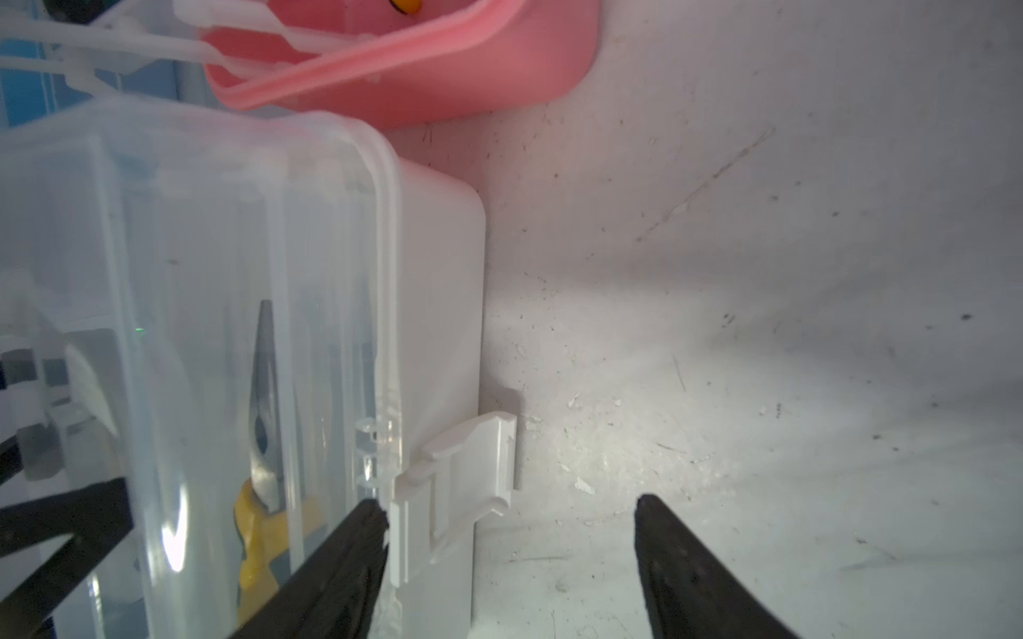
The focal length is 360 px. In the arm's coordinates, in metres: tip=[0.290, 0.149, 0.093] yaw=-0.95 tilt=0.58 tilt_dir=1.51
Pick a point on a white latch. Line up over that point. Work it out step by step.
White latch: at (456, 484)
Going straight down, the gripper lands at: (586, 414)
Gap right in the picture ≈ -0.042 m
Gap up in the picture ≈ -0.021 m
Picture right, in the arm's axes = (cos(yaw), sin(yaw)) = (cos(-0.95), sin(-0.95)) = (0.582, -0.813)
Picture up, in the arm's axes = (-sin(yaw), cos(yaw)) = (0.813, 0.582)
Move = gap right × picture right + gap up × picture up = -0.042 × (0.582, -0.813) + (-0.021) × (0.813, 0.582) = (-0.042, 0.022) m
Goal = tip + move = (0.290, 0.149) + (-0.042, 0.022) = (0.248, 0.171) m
Distance to move = √((-0.042)² + 0.022²) = 0.047 m
Lined up already (within 0.02 m)? 0.047 ≥ 0.02, so no
